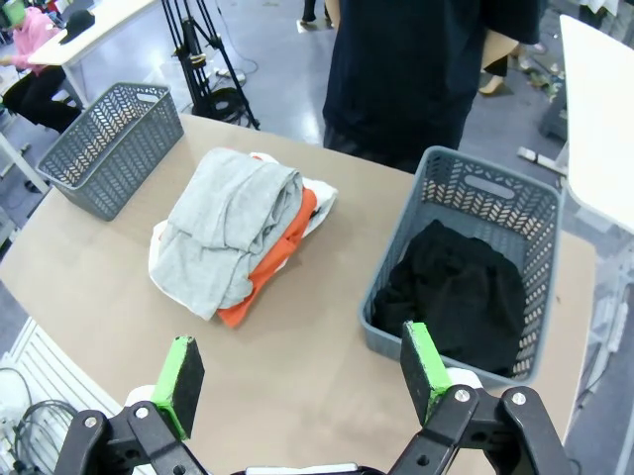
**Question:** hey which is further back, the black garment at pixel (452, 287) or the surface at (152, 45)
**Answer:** The surface at (152, 45).

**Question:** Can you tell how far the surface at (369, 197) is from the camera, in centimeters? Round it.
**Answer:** Approx. 63 centimeters.

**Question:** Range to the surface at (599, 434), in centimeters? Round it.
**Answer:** Approx. 105 centimeters.

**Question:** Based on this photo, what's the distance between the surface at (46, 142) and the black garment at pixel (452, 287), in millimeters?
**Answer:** Approx. 3293 millimeters.

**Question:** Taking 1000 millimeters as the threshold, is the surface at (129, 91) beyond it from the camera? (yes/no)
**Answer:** No.

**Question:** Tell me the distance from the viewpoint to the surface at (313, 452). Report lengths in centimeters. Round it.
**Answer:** Approx. 43 centimeters.

